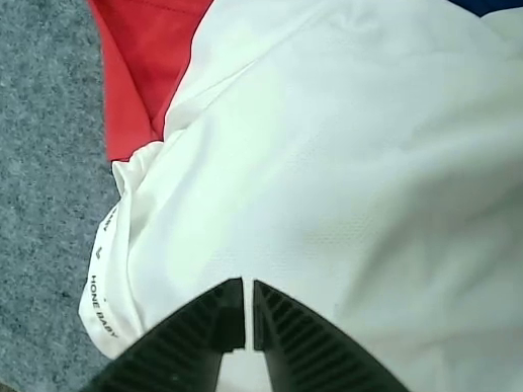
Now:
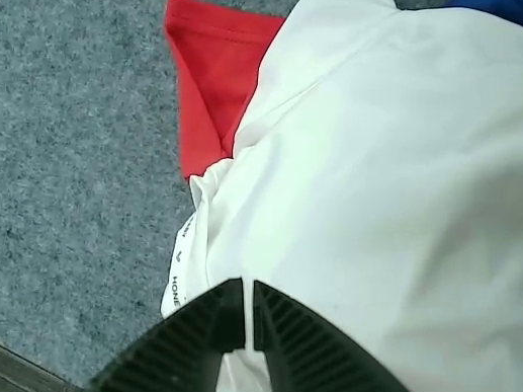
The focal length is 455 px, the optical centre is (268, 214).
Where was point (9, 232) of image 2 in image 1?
out of view
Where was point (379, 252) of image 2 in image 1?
[314, 256]
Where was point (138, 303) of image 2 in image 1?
[63, 294]
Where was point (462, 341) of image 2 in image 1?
[397, 348]
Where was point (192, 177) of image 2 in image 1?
[115, 164]
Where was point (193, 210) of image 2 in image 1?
[119, 197]
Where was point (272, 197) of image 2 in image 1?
[201, 191]
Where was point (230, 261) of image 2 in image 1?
[154, 261]
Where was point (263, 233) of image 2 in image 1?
[190, 232]
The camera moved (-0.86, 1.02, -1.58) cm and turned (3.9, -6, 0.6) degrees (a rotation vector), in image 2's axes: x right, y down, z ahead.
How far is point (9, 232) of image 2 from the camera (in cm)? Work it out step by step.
Same point in image 1: out of view, so can't triangulate
Depth ≈ 31.5 cm
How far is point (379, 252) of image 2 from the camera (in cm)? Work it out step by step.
Same point in image 1: (314, 256)
Lens distortion: small
Without the rotation = (314, 256) rotated by (-3.9, 6, -0.6) degrees = (364, 288)
Shift in y = 288 − 252 = 36 px
Pixels from centre = 288 − 214 = 74 px
Depth = (focal length × move down − pixels from centre × move ahead) / shift = (455 × 1.02 − 74 × (-1.58)) / 36 = (464.1 − (-116.92)) / 36 = 581.02 / 36 = 16.1 cm
